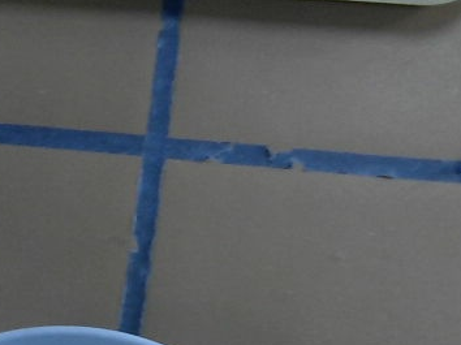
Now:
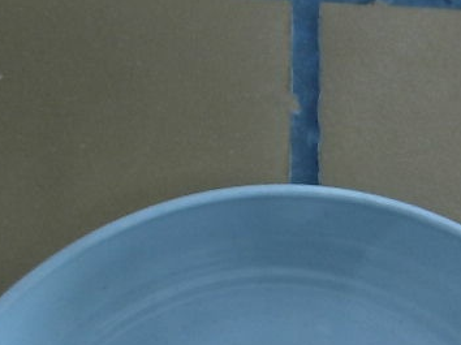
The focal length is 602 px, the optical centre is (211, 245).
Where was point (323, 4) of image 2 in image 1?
[168, 161]
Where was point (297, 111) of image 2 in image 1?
[135, 250]
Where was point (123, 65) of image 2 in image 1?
[5, 207]
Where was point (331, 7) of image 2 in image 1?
[174, 163]
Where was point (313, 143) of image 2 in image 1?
[143, 277]
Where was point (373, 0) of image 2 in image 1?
[208, 158]
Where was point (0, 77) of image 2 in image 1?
out of view
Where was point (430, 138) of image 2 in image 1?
[236, 277]
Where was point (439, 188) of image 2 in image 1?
[238, 318]
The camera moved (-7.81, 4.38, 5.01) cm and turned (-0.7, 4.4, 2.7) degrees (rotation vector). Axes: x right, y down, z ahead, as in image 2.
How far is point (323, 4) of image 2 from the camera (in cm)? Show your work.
Same point in image 1: (168, 161)
Lens distortion: small
With the camera's turn undone = (168, 161) rotated by (0.7, -4.4, -2.7) degrees = (117, 156)
Shift in x = 117 − 323 = -206 px
Pixels from centre = 117 − 211 = -94 px
Depth = (focal length × move right − pixels from centre × move ahead) ÷ shift = (602 × (-7.81) − (-94) × 5.01) ÷ (-206) = (-4701.62 − (-470.94)) ÷ (-206) = -4230.68 ÷ (-206) = 20.5 cm
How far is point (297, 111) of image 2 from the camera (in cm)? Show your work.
Same point in image 1: (135, 250)
Lens distortion: small
With the camera's turn undone = (135, 250) rotated by (0.7, -4.4, -2.7) degrees = (88, 247)
Shift in x = 88 − 297 = -209 px
Pixels from centre = 88 − 211 = -123 px
Depth = (focal length × move right − pixels from centre × move ahead) ÷ shift = (602 × (-7.81) − (-123) × 5.01) ÷ (-209) = (-4701.62 − (-616.23)) ÷ (-209) = -4085.39 ÷ (-209) = 19.5 cm
